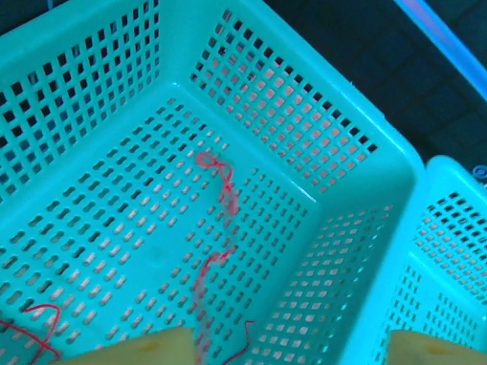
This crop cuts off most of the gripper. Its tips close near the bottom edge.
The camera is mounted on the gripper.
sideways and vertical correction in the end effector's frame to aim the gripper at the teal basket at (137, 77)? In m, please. 0.126 m to the left, 0.033 m up
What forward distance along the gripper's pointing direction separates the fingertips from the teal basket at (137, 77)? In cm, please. 24.7 cm
